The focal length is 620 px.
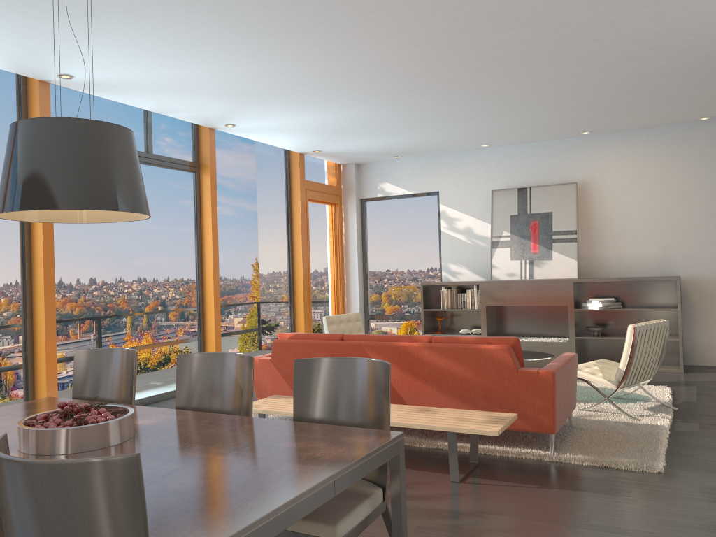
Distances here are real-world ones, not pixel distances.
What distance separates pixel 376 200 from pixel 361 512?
8181 millimetres

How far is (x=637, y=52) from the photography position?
5.29 metres

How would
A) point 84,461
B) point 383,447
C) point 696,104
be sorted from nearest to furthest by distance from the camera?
point 84,461
point 383,447
point 696,104

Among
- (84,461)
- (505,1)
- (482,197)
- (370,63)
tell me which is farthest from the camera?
(482,197)

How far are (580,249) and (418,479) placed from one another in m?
5.66

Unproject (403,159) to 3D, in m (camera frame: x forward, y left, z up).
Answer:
(9.97, -0.73, 1.67)

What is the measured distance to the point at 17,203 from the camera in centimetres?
222

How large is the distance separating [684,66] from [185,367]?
17.2 feet

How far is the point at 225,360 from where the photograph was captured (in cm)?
309

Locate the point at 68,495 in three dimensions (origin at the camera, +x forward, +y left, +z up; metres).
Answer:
(1.31, 0.61, -0.49)

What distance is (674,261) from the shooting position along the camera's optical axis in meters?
8.14

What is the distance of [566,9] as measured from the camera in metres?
4.36

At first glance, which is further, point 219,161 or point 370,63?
point 219,161

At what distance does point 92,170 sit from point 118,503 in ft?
4.44

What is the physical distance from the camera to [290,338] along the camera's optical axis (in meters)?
5.24

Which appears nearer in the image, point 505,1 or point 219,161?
point 505,1

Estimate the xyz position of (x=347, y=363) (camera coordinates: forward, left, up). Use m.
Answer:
(2.77, 0.05, -0.45)

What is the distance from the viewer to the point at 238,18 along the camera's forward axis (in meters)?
4.34

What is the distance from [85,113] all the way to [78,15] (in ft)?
7.00

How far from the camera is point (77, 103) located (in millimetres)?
6071

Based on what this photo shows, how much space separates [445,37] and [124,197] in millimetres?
3279

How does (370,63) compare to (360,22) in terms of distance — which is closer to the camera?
(360,22)

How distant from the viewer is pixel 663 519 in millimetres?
3249
